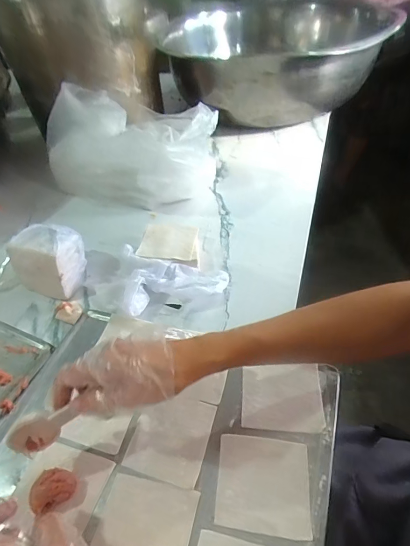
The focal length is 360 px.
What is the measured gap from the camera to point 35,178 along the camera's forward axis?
0.737m

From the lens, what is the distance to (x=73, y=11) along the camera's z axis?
1.891 ft

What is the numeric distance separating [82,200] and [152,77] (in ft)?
0.909

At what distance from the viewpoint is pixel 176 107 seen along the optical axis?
3.337 feet

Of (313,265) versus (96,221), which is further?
(313,265)

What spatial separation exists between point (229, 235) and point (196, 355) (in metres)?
0.307

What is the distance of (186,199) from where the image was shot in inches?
25.68

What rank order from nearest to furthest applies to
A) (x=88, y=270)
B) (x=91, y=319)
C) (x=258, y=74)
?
(x=91, y=319) → (x=88, y=270) → (x=258, y=74)

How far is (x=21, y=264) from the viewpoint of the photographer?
1.584ft

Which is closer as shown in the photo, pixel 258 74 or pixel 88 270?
pixel 88 270

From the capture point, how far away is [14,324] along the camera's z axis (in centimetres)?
48.7

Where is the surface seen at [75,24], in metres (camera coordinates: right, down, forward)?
(-0.213, -0.409, 0.588)

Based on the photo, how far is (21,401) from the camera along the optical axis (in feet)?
1.323

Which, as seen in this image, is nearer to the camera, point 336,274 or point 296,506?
point 296,506

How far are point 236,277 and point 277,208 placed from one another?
0.188 meters

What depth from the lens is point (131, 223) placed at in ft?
1.991

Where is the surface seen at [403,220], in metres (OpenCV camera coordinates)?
(0.909, -0.243, 1.637)

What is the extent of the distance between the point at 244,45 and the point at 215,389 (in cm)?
97.4

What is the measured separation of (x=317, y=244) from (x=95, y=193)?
1.143 meters

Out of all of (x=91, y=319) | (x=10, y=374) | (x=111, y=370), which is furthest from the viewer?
(x=91, y=319)

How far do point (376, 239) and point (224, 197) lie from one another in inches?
48.56

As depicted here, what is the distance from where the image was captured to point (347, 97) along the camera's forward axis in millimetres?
827

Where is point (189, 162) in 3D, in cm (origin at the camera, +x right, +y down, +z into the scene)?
(-2.3, -17.0, 54.8)
